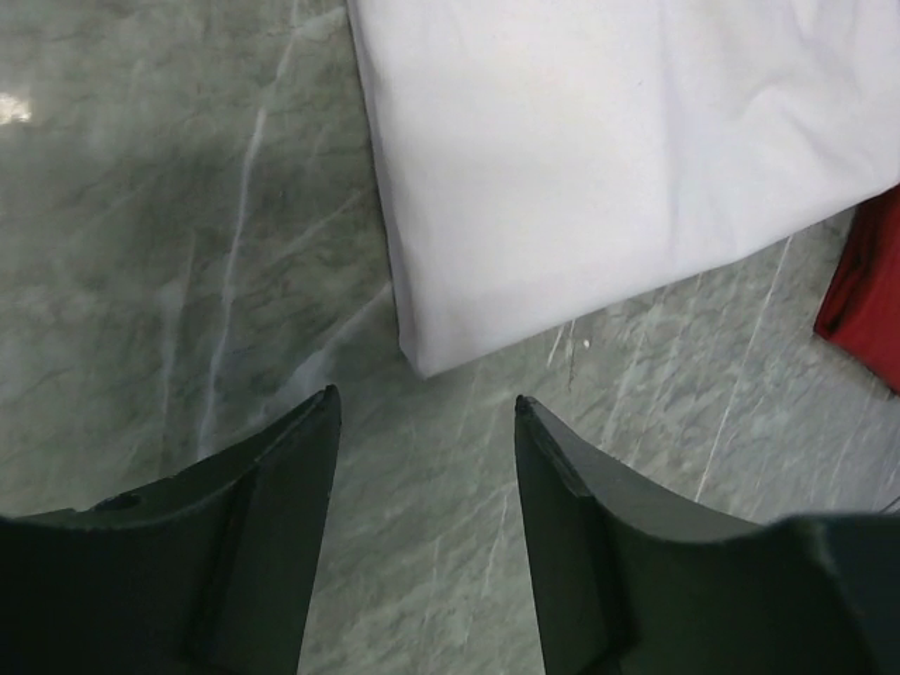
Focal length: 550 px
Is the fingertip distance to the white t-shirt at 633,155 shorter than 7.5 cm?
No.
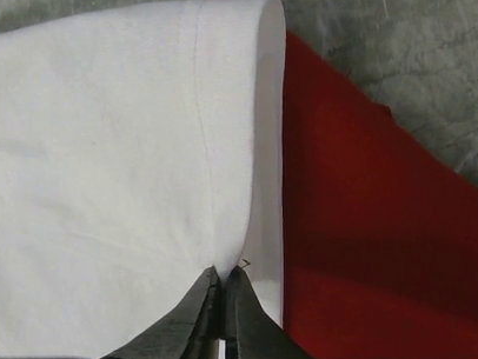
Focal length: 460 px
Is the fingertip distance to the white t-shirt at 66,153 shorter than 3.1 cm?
No.
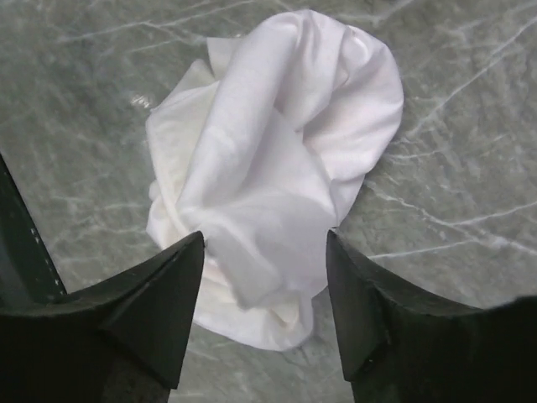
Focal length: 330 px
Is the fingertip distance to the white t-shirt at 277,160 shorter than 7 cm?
No.
